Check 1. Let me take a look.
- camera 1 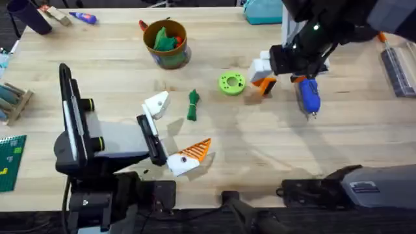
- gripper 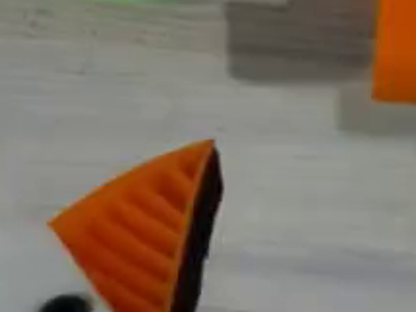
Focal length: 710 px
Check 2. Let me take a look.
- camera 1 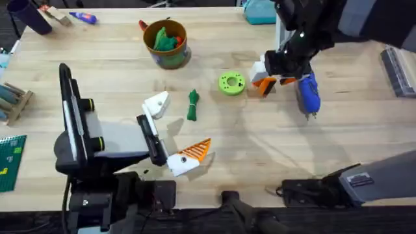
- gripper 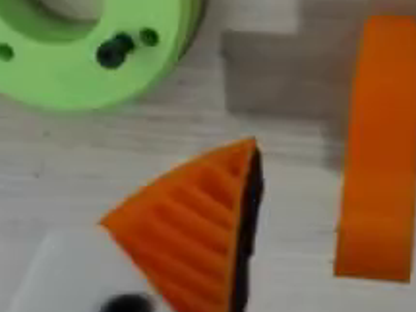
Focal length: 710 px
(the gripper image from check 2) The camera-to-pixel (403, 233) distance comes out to 6.5 inches.
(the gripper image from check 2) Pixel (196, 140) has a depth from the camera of 10.6 inches.
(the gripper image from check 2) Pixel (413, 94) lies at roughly 7.1 inches from the camera.
